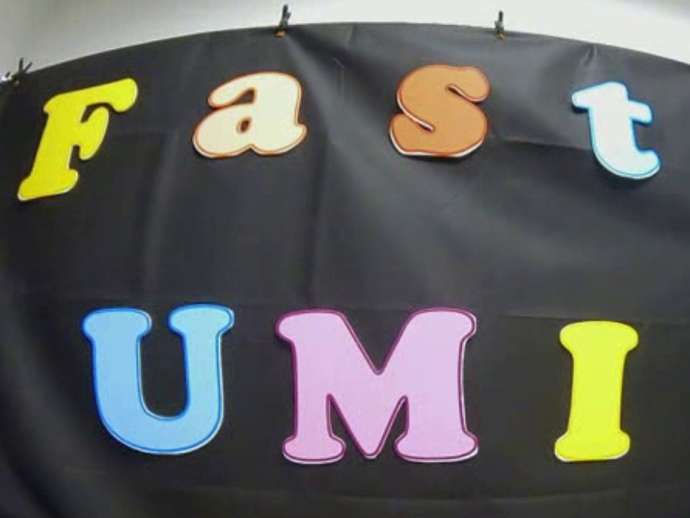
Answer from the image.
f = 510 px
Prompt: Estimate the distance from the camera to the point at (662,180).
Response: Approximately 96.1 cm.

Prompt: Estimate the distance from the camera to the point at (495,27).
Response: Approximately 113.5 cm.

Prompt: Estimate the distance from the camera to the point at (624,331).
Response: Approximately 88.0 cm.

Prompt: Estimate the distance from the camera to the point at (117,324).
Response: Approximately 97.0 cm.

